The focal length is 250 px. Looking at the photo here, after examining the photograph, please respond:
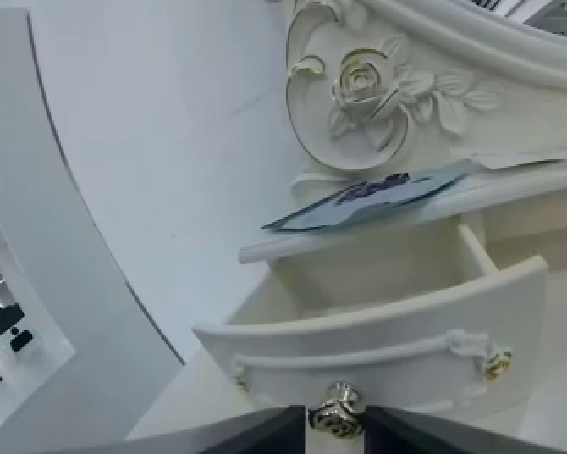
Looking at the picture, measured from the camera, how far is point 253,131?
0.391 meters

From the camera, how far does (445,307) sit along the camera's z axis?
81mm

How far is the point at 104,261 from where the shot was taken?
0.738 metres

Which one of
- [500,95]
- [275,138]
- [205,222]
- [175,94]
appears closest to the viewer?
[500,95]

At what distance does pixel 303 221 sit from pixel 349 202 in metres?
0.036

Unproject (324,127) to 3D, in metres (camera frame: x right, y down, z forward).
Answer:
(0.040, -0.104, 0.264)

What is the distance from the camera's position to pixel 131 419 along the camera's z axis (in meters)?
0.638

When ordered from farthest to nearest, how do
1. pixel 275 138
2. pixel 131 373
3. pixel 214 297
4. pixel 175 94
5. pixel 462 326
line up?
1. pixel 131 373
2. pixel 214 297
3. pixel 175 94
4. pixel 275 138
5. pixel 462 326

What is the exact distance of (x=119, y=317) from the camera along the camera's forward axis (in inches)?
28.47

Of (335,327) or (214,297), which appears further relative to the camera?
(214,297)

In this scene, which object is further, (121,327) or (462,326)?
(121,327)

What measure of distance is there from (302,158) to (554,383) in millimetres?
365

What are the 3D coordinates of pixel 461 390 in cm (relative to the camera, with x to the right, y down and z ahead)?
(8.1, 7.3, 8.4)

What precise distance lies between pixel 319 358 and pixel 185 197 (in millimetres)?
474

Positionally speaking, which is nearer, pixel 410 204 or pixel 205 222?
pixel 410 204

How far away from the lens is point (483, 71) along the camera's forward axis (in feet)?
0.596

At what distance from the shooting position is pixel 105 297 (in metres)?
0.709

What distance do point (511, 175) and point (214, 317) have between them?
2.128 feet

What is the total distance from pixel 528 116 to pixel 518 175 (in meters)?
0.143

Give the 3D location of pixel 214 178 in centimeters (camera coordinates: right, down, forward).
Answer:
(-12.2, -8.6, 45.9)

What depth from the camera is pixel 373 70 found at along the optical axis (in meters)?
0.210

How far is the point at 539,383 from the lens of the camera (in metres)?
0.082

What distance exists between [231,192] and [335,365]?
39.0cm
